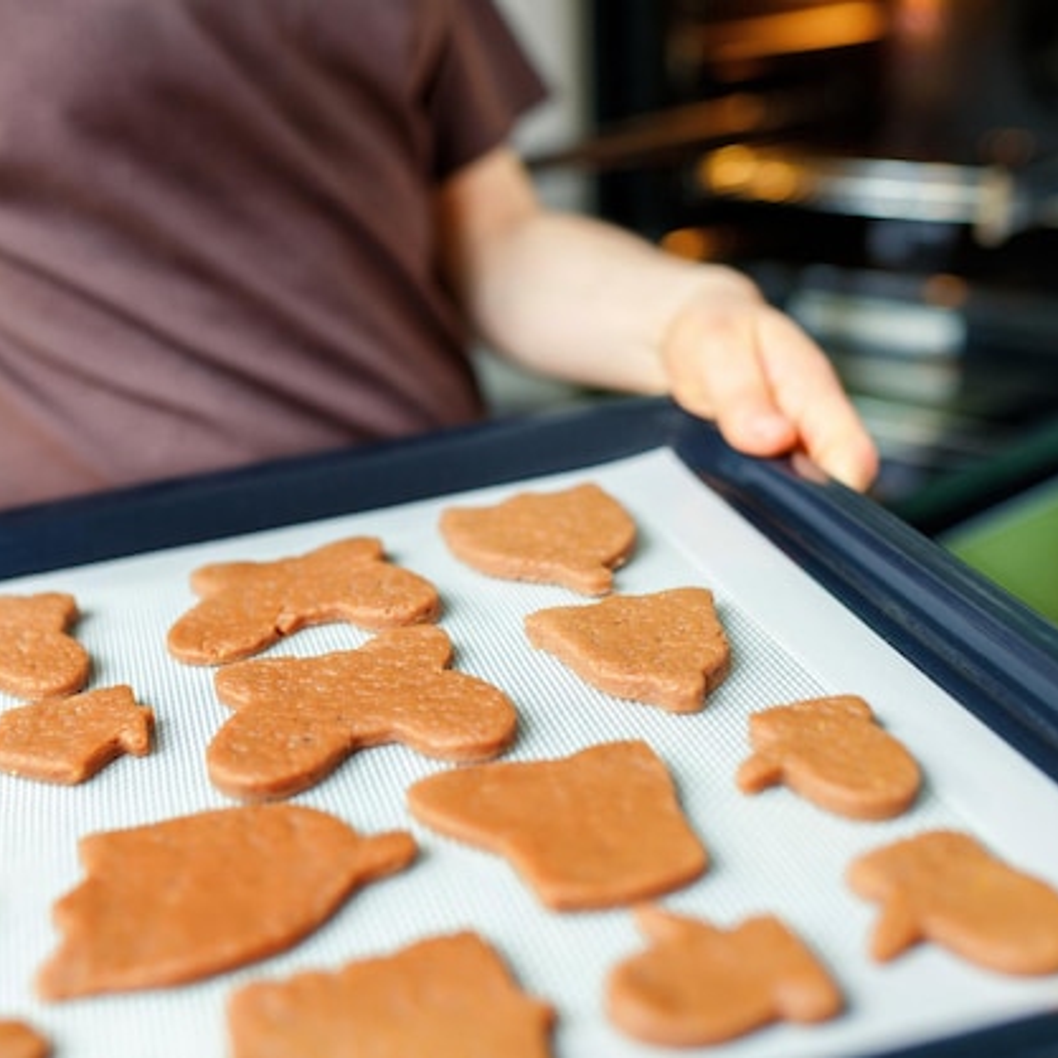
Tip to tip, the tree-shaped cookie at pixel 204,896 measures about 8 cm.
